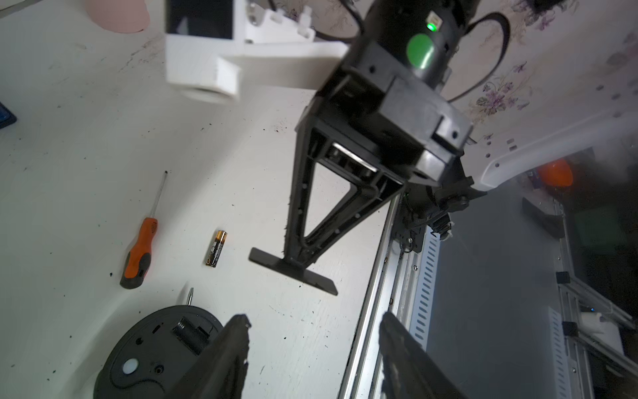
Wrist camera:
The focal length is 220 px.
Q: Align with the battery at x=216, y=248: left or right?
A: It's left for the battery at x=216, y=248.
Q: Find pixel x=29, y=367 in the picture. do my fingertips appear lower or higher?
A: In the picture, the fingertips appear higher than pixel x=29, y=367.
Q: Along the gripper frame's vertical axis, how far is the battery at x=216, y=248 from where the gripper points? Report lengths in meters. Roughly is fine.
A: The gripper's vertical error to the battery at x=216, y=248, expressed in its own frame, is 0.12 m down.
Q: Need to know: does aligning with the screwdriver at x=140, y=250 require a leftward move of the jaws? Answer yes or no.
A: yes
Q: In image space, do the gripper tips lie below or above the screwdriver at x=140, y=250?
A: In the photo, the gripper tips are below the screwdriver at x=140, y=250.
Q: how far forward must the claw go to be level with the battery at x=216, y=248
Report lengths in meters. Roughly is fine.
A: Something like 0.20 m.
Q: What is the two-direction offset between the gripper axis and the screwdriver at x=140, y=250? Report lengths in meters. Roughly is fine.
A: It's 0.22 m to the left and 0.10 m down.
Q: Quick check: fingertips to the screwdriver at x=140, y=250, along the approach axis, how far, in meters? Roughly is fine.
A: 0.16 m more.
